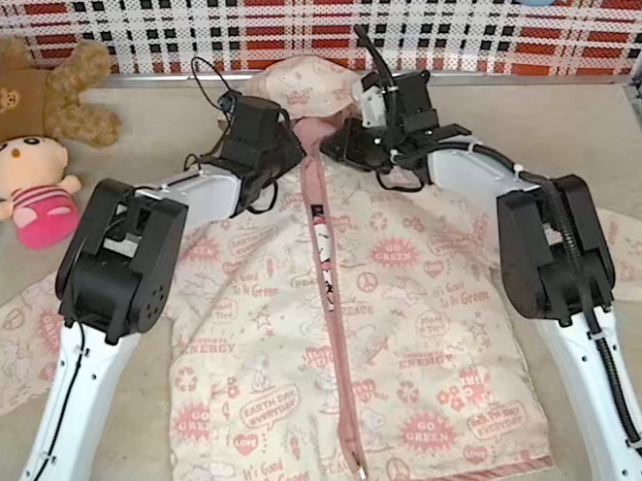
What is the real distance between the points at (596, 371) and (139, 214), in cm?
46.5
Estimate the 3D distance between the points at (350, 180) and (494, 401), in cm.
37.3
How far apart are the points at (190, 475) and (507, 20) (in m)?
0.862
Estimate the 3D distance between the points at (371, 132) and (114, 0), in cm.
48.0
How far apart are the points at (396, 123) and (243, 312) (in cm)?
32.5
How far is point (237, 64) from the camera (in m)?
1.286
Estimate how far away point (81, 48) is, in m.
1.072
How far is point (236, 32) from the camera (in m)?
1.230
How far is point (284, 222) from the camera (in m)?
1.043
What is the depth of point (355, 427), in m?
0.859
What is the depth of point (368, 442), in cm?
84.6
